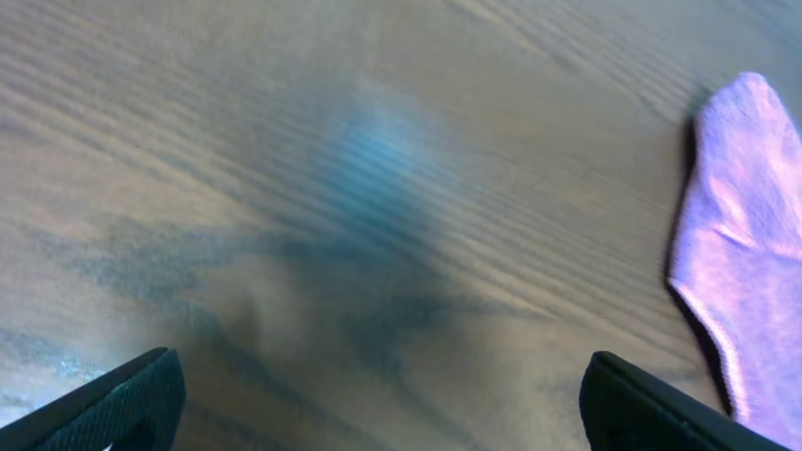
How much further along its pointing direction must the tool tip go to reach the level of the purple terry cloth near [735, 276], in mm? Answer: ~167 mm
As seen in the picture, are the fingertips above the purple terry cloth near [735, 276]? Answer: no
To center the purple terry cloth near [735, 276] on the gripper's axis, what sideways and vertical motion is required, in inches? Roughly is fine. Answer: right: 9 in, down: 3 in
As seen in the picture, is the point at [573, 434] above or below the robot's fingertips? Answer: below
